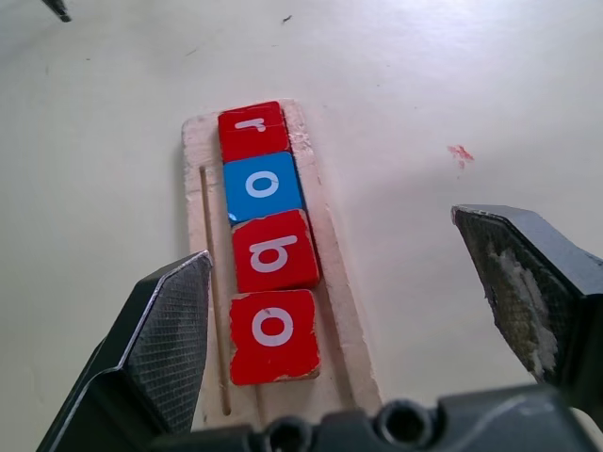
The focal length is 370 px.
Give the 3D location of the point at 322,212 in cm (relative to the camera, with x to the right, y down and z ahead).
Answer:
(1.1, -0.6, 15.8)

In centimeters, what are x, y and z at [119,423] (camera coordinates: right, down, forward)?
(-3.0, 3.3, 6.2)

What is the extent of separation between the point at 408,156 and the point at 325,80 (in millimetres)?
62

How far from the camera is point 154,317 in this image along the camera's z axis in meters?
0.07

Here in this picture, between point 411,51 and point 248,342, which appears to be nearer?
point 248,342

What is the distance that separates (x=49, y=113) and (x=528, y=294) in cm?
21.7

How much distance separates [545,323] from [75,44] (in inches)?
10.04

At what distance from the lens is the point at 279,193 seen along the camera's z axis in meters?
0.16

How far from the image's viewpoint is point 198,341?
8.9 centimetres

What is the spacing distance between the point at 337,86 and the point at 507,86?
0.09 m

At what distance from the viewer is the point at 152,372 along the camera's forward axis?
0.220 ft

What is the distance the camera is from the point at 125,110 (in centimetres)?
18.8

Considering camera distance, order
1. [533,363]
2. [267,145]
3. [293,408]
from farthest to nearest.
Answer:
[267,145]
[293,408]
[533,363]

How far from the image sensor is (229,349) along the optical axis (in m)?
0.13

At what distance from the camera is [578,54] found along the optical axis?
196 mm

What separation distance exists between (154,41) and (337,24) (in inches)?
4.22

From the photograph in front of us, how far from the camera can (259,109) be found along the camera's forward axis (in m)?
0.18

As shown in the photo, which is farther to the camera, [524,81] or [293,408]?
[524,81]

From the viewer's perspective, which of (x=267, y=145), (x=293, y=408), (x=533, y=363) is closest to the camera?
(x=533, y=363)

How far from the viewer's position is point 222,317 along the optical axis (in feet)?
0.46

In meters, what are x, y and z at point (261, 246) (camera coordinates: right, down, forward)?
(-0.014, 0.008, 0.145)

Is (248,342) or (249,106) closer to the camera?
(248,342)

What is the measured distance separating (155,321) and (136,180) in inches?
4.53
